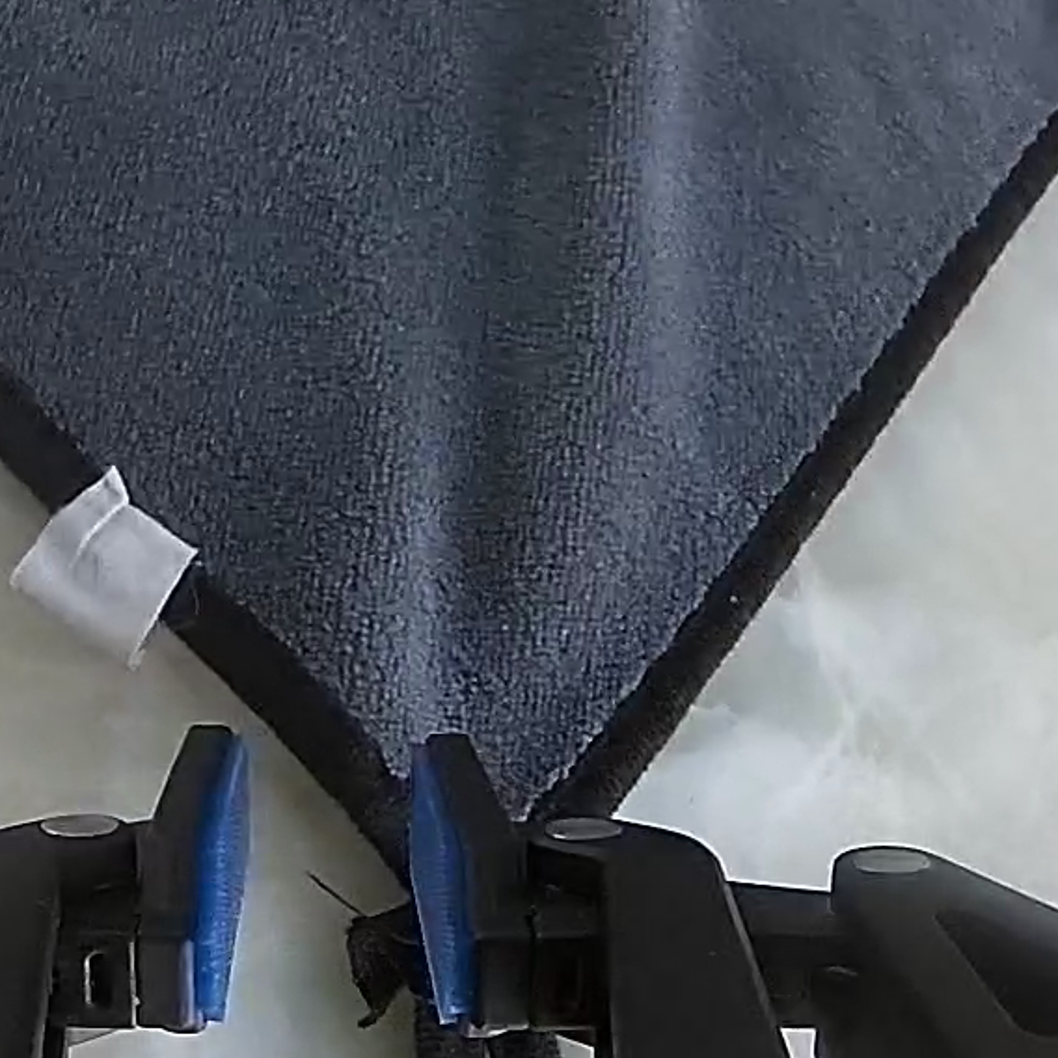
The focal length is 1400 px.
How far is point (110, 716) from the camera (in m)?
0.191
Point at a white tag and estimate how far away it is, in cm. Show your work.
Position in the image: (103, 583)
Opposite edges: (51, 520), (168, 602)
Apparent size = √((168 - 51)² + (602 - 520)²) = 143 px
Physical size ≈ 2.0 cm
Depth = focal length × physical size / apparent size = 1400 × 2.0 / 143 = 19.6 cm
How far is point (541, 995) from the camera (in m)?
0.095
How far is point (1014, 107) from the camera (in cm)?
27.6
